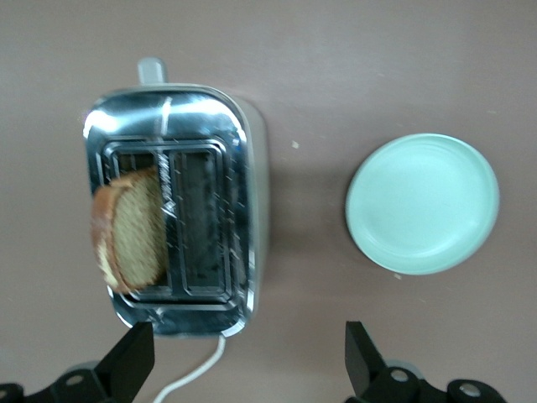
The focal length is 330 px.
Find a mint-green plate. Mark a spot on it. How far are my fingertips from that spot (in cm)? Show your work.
Where the fingertips would meet: at (251, 328), depth ≈ 16.4 cm
Mint-green plate: at (424, 195), depth ≈ 45.6 cm
Ahead = object depth - fingertip depth = 45.6 - 16.4 = 29.2 cm
Right of the fingertips ≈ 22.6 cm
Down from the fingertips ≈ -7.6 cm
Total distance = sqrt(ahead^2 + right^2 + down^2) = sqrt(29.2^2 + 22.6^2 + (-7.6)^2) = 37.7 cm
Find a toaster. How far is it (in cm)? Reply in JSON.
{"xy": [195, 132], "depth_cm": 27.7}
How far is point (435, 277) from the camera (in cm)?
49.5
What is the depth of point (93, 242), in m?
0.259
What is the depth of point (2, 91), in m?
0.463
